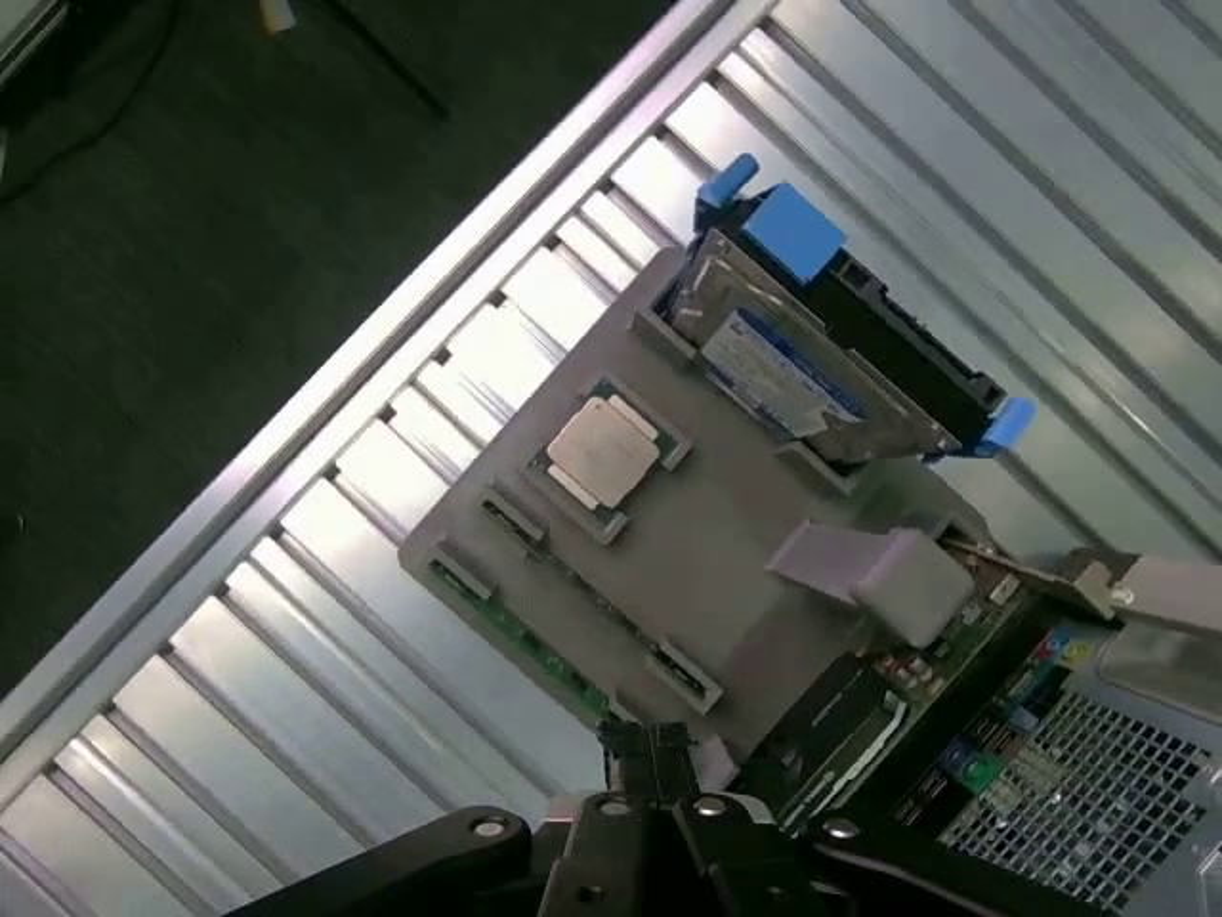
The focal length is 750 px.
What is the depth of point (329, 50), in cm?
125.0
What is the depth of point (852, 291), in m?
0.23
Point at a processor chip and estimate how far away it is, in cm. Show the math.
Position in the image: (604, 449)
Endpoints: (569, 490), (637, 414)
Size in pixels = √((637 − 569)² + (490 − 414)²) = 102 px
Physical size ≈ 4.8 cm
Distance from the camera = focal length × physical size / size in pixels = 750 × 4.8 / 102 = 35.3 cm
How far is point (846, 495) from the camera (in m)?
0.34
